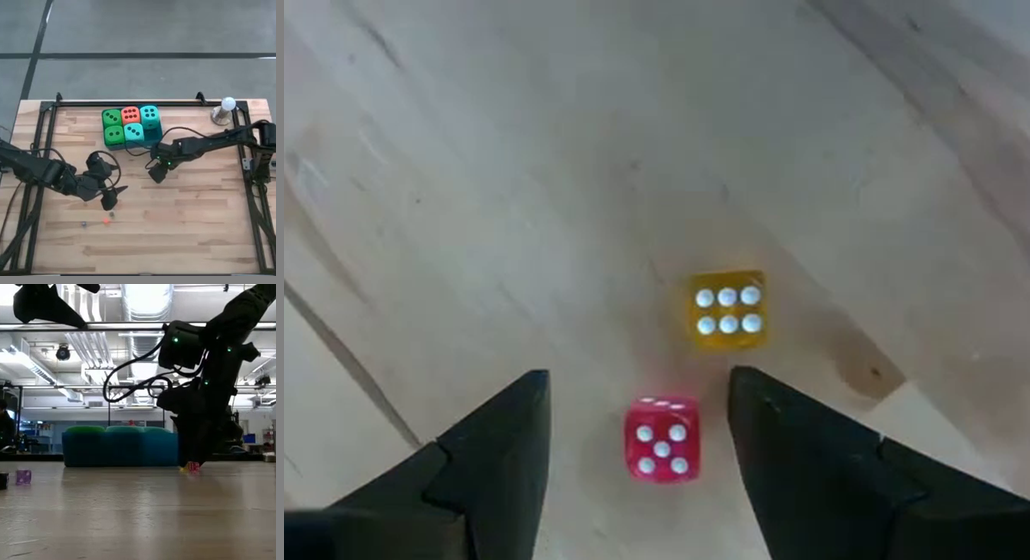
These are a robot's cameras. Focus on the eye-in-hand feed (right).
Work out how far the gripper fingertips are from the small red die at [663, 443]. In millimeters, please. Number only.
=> 10
